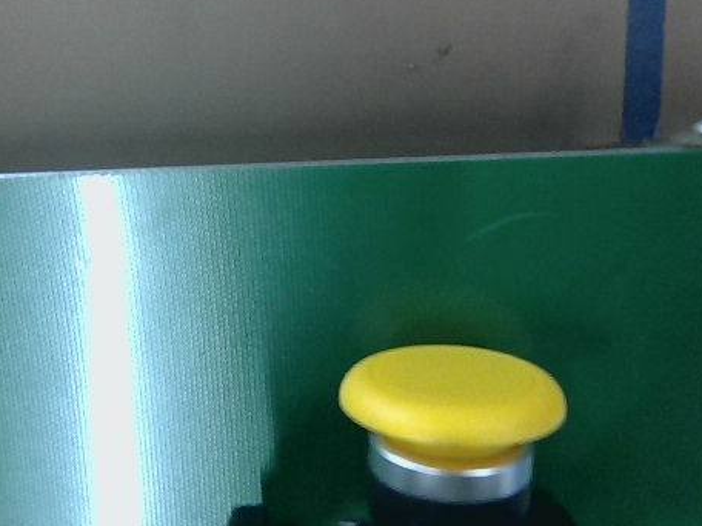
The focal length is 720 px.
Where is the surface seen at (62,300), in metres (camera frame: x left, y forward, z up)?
(0.063, 0.154, -0.008)

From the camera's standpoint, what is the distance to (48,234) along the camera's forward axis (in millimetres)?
153

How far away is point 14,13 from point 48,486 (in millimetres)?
143

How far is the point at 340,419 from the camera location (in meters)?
0.152

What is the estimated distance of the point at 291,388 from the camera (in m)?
0.152

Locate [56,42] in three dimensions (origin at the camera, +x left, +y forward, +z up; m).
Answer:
(0.089, 0.218, 0.067)

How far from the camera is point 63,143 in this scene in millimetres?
221

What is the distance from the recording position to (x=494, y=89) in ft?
0.685

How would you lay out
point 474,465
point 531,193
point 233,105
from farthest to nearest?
point 233,105, point 531,193, point 474,465

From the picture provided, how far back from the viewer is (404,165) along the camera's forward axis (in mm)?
144

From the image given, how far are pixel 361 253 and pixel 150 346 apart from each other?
5.0cm

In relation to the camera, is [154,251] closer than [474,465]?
No

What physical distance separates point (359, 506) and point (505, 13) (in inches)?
5.55

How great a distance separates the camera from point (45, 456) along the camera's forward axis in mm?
159

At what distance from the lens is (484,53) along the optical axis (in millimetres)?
208

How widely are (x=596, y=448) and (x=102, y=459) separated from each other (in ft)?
0.351

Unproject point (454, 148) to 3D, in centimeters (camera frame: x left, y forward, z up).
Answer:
(-3.0, 21.1, 3.4)

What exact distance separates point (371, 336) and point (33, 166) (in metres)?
0.135

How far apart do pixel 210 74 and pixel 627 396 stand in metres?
0.146

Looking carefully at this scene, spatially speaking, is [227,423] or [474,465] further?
[227,423]

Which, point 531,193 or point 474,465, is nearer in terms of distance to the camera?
point 474,465

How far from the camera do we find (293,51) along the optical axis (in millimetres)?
212

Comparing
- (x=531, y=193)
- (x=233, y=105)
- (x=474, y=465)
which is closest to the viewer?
(x=474, y=465)
